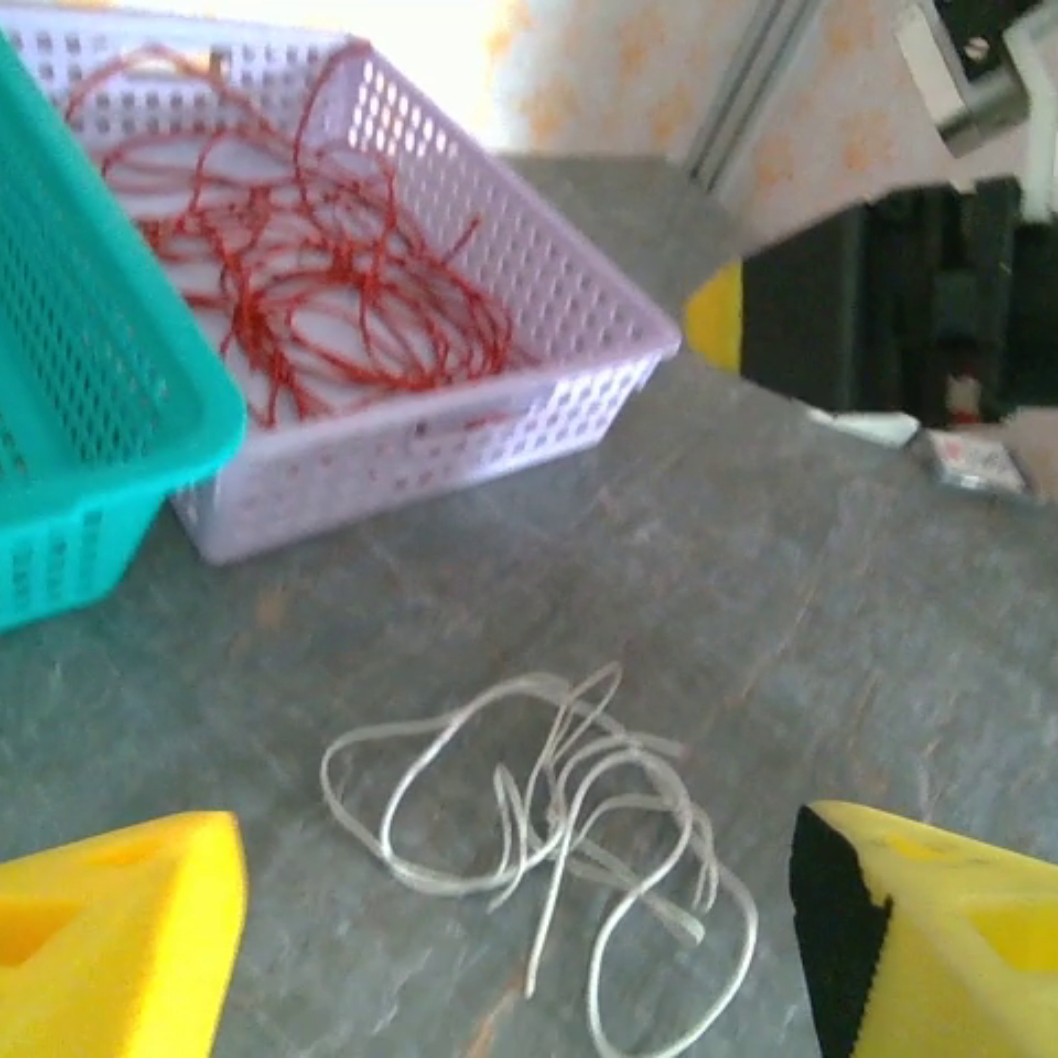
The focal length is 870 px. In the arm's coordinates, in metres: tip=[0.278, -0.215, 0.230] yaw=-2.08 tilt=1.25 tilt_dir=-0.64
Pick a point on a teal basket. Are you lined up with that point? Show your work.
Teal basket: at (18, 386)
Where the gripper would land if it went straight down: below the picture
Error right in the picture ≈ -0.161 m
Error up in the picture ≈ 0.273 m
Picture right, in the arm's axes = (cos(yaw), sin(yaw)) = (cos(-2.08), sin(-2.08)) = (-0.487, -0.873)
Picture up, in the arm's axes = (-sin(yaw), cos(yaw)) = (0.873, -0.487)
Move = error right × picture right + error up × picture up = -0.161 × (-0.487, -0.873) + 0.273 × (0.873, -0.487) = (0.317, 0.008) m
New position = tip + move = (0.278, -0.215) + (0.317, 0.008) = (0.595, -0.207) m
Length of the move = √(0.317² + 0.008²) = 0.317 m
Lined up (within 0.02 m)? 0.317 ≥ 0.02, so no
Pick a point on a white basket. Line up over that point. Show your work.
White basket: at (303, 479)
Where the gripper would land if it went straight down: below the picture
Error right in the picture ≈ -0.030 m
Error up in the picture ≈ 0.214 m
Picture right, in the arm's axes = (cos(yaw), sin(yaw)) = (cos(-2.08), sin(-2.08)) = (-0.487, -0.873)
Picture up, in the arm's axes = (-sin(yaw), cos(yaw)) = (0.873, -0.487)
Move = error right × picture right + error up × picture up = -0.030 × (-0.487, -0.873) + 0.214 × (0.873, -0.487) = (0.201, -0.078) m
New position = tip + move = (0.278, -0.215) + (0.201, -0.078) = (0.479, -0.293) m
Length of the move = √(0.201² + (-0.078)²) = 0.216 m
Lined up before moving (within 0.02 m)? 0.216 ≥ 0.02, so no
